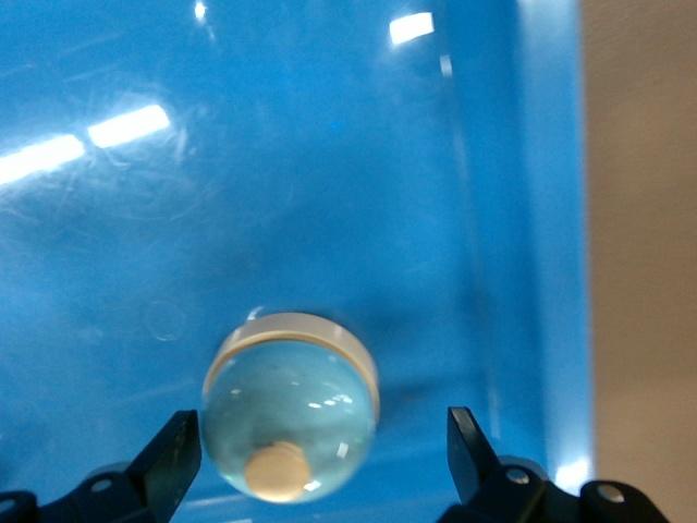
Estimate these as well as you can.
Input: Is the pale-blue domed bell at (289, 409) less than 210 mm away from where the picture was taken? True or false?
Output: True
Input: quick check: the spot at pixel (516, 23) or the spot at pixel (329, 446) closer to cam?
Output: The spot at pixel (516, 23) is closer.
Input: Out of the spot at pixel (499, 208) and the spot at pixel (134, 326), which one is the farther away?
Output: I'd go with the spot at pixel (134, 326).
